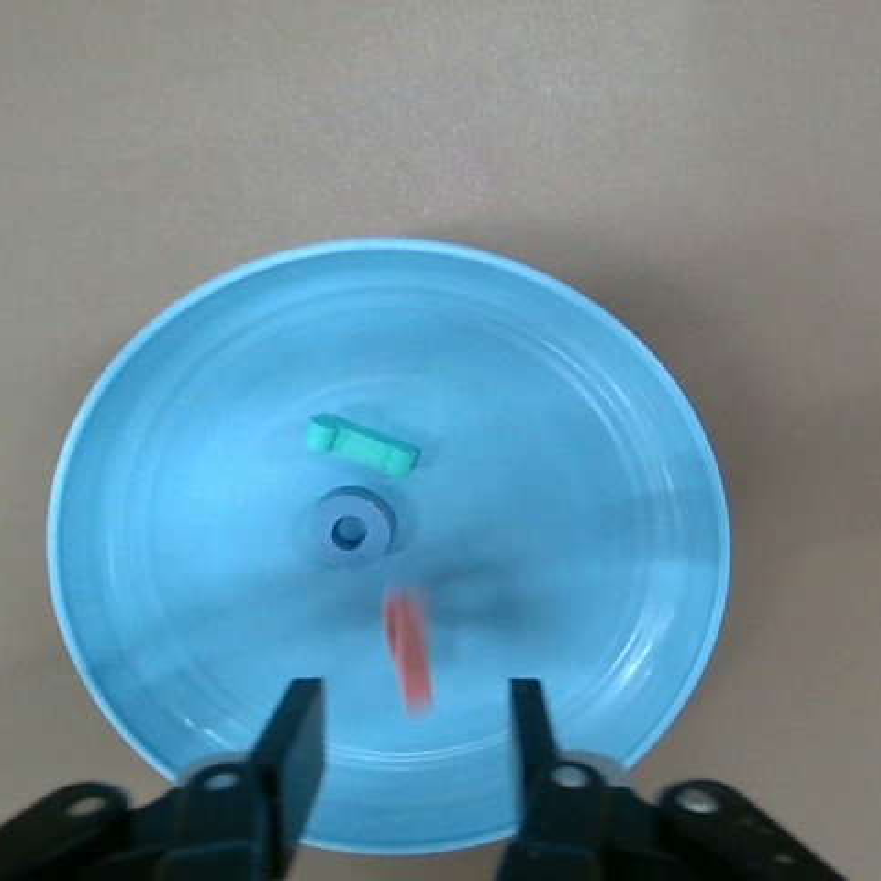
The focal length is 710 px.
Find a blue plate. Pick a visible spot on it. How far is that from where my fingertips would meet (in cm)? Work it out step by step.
Where the fingertips would meet: pixel (414, 717), depth ≈ 16.4 cm
Blue plate: pixel (197, 459), depth ≈ 21.2 cm
Forward = object depth - fingertip depth = 21.2 - 16.4 = 4.8 cm
Right of the fingertips ≈ -6.8 cm
Down from the fingertips ≈ -5.9 cm
Straight-line distance = sqrt(forward^2 + right^2 + down^2) = sqrt(4.8^2 + (-6.8)^2 + (-5.9)^2) = 10.2 cm
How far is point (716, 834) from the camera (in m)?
0.100
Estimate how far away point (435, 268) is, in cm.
18.4
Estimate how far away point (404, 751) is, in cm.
24.0
